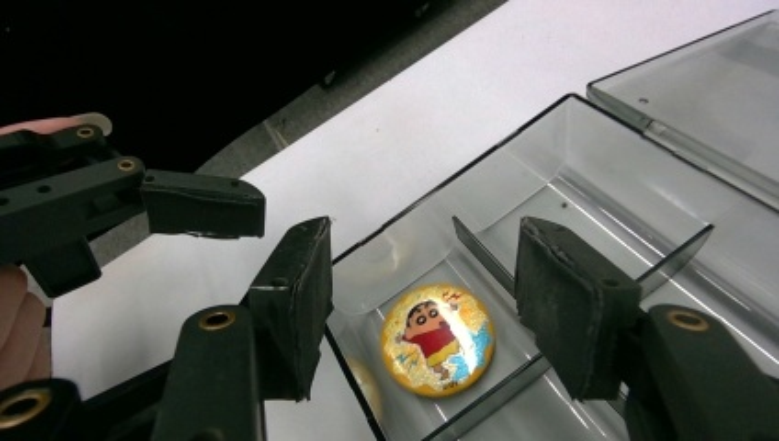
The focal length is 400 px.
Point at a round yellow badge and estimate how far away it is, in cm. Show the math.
Location: (436, 333)
Opposite edges: (381, 339), (493, 339)
Size in the image = 493 − 381 = 112 px
Real size ≈ 4.3 cm
Depth = focal length × real size / size in the image = 400 × 4.3 / 112 = 15.4 cm
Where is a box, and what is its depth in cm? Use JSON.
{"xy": [590, 169], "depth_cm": 16.6}
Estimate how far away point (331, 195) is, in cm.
22.1
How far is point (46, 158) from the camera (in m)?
0.13
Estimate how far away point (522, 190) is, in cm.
17.1
